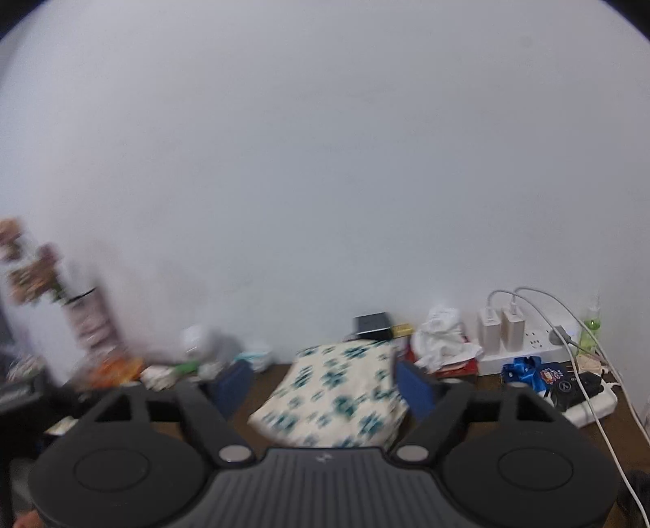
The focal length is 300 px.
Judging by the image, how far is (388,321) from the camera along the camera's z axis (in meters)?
0.459

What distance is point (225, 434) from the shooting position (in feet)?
0.202

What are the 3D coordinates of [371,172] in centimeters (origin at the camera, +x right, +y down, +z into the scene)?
(6.5, -17.7, 41.0)

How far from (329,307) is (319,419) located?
0.750ft

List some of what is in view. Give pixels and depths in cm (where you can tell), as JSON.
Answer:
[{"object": "green bottle", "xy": [591, 325]}, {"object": "folded cloth", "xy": [337, 394], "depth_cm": 35.1}, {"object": "black box", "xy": [372, 325], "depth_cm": 46.0}, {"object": "white power strip", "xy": [528, 345], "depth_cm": 38.3}]

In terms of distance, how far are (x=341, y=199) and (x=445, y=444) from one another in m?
0.420

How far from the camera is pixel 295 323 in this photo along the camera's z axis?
562 millimetres

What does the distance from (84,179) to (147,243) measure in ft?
1.060

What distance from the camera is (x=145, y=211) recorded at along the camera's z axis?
0.560m

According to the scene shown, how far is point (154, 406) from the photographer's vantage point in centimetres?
7.3

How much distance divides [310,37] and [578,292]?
0.589 m

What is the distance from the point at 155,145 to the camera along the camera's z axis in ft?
1.599

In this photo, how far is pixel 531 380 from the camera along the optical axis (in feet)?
1.037

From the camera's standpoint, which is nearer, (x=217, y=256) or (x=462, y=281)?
(x=462, y=281)

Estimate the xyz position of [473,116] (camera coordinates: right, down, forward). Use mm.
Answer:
(204, -247, 329)

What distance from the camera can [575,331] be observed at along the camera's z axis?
34.7 cm

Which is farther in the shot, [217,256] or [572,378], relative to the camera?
[217,256]

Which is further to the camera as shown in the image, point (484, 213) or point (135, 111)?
point (135, 111)
